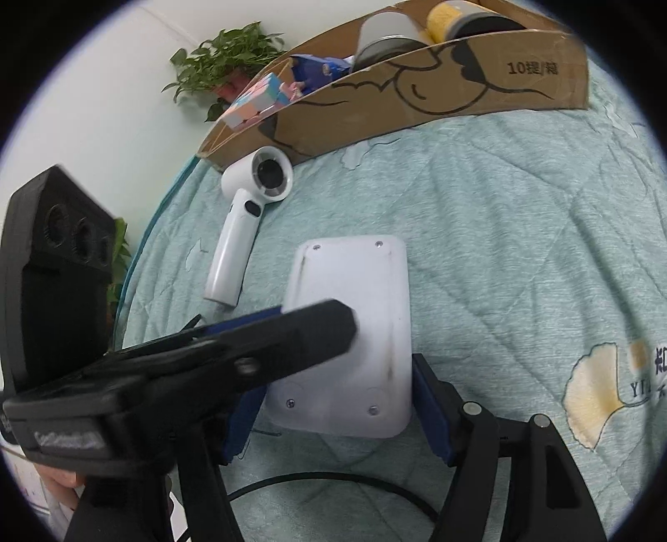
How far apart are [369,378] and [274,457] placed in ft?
0.289

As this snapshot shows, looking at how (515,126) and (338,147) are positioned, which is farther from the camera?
(338,147)

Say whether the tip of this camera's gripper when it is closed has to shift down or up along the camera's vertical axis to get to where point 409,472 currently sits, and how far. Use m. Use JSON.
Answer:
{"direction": "down", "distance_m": 0.047}

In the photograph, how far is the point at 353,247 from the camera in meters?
0.131

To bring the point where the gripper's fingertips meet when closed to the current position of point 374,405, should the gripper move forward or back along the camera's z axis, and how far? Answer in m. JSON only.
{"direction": "back", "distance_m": 0.032}

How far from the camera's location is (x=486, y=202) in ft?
0.391

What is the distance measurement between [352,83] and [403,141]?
0.061 metres

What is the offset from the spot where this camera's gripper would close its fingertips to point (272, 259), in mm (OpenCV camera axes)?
(-51, -59, 71)

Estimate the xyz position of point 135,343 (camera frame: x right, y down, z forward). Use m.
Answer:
(-0.307, 0.085, 0.302)

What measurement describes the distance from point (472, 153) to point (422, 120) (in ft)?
0.196

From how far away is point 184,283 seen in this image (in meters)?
0.282

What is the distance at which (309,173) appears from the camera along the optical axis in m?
0.222

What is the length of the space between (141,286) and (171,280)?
11.5 centimetres

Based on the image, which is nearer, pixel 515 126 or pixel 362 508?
pixel 362 508

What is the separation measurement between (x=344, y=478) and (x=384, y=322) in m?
0.084

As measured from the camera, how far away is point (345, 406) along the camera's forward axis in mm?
100

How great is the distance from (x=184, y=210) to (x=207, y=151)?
0.166m

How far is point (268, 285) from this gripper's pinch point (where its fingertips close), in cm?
8.9

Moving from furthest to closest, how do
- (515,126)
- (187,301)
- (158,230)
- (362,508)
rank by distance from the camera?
(158,230) → (187,301) → (515,126) → (362,508)

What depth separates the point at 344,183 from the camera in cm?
18.9

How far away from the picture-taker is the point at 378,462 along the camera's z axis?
10.1cm

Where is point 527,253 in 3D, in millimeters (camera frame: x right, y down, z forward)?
(93, -17, 98)

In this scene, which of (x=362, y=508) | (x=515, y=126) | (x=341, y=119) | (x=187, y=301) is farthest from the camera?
(x=187, y=301)

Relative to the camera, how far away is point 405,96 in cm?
14.9

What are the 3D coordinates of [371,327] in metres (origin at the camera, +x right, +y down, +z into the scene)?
(0.016, 0.017, 0.110)

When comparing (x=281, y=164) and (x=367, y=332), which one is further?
(x=281, y=164)

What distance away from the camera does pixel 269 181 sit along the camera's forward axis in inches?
8.73
